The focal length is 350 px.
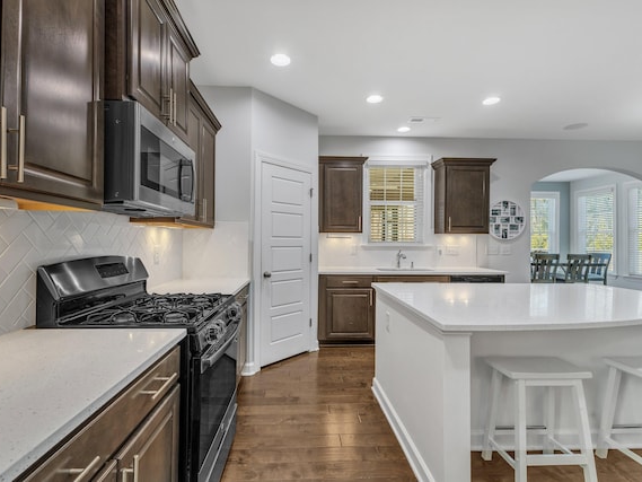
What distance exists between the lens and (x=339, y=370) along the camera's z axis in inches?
133

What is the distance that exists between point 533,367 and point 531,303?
44 centimetres

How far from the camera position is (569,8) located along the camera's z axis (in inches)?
91.1

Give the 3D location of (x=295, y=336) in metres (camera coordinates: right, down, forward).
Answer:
(-0.28, 1.03, 3.75)

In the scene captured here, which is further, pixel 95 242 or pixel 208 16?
pixel 208 16

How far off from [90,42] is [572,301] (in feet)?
8.85

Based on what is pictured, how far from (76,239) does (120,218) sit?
1.43 ft

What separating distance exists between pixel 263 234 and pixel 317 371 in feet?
4.66

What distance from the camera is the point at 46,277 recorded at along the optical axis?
1436mm

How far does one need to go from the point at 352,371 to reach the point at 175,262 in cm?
194

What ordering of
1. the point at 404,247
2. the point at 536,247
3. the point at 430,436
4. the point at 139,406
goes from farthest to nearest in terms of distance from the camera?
1. the point at 536,247
2. the point at 404,247
3. the point at 430,436
4. the point at 139,406

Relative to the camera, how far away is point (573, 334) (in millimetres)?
2023

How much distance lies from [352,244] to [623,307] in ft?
10.6

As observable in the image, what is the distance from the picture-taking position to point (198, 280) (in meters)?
3.09

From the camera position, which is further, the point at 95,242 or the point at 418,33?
the point at 418,33

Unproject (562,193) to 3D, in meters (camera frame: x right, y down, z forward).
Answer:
(5.57, -1.10, 8.31)

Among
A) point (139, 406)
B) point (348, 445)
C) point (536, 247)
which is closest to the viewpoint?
point (139, 406)

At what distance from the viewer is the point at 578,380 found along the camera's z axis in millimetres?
1675

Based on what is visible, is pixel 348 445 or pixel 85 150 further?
pixel 348 445

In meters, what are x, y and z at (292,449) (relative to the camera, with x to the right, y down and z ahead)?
(-0.17, 1.25, 2.09)

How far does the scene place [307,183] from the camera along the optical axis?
12.8ft

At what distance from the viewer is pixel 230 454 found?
2032mm

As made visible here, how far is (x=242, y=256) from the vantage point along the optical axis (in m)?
3.24
